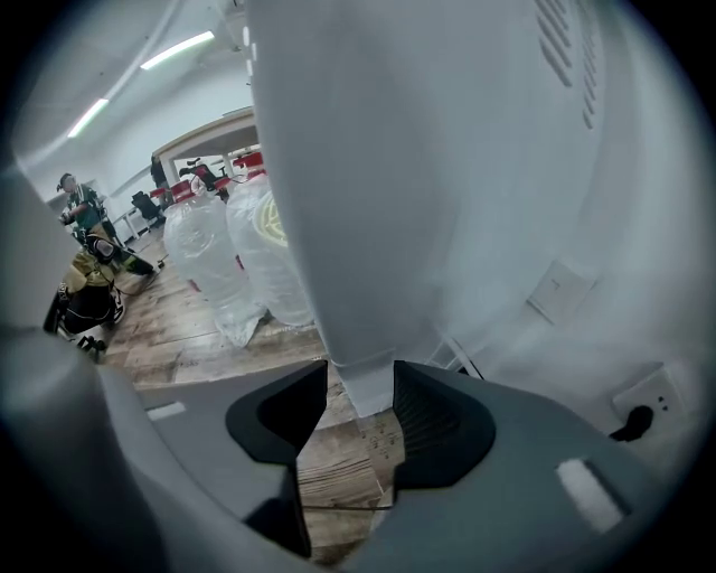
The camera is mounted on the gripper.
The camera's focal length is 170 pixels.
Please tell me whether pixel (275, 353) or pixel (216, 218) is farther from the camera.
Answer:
Pixel (275, 353).
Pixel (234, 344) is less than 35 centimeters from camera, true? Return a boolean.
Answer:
False
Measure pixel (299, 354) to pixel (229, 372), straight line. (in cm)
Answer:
23.9 centimeters.
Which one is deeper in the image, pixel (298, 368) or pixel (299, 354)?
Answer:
Pixel (299, 354).
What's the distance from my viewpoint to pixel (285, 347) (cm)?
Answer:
49.5 centimeters.
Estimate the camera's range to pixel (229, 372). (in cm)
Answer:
41.9 centimeters.
